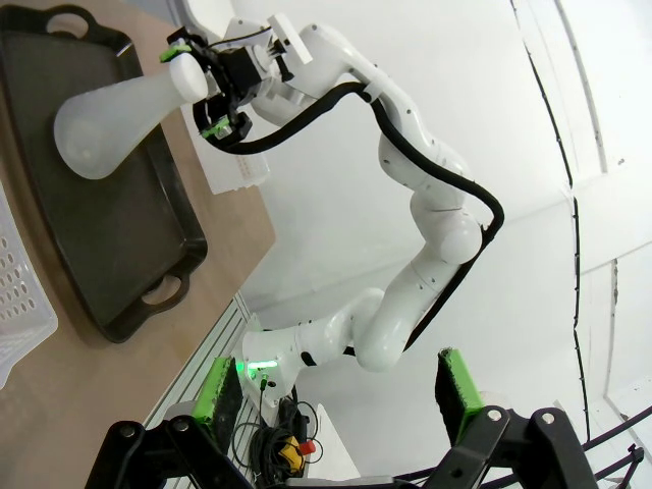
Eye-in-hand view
How far does the spot at pixel <144, 413> lie from the point of view of this shot? Report lengths in cm.
=> Around 35 cm.
camera to the spot at pixel <511, 83> distance pls
Report lengths in cm.
=> Somewhere near 141 cm.
How far would I have to move to get from the spot at pixel <511, 83> to the spot at pixel <144, 413> in a straight line? Report lengths in cm.
=> Around 176 cm.
Is the gap between the camera and the spot at pixel <534, 186> smaller than 390 cm? Write 1 for yes and 0 for no.
=> 1
Which of the spot at pixel <590, 360> and the spot at pixel <574, 134> is the camera farther from?
=> My answer is the spot at pixel <590, 360>.
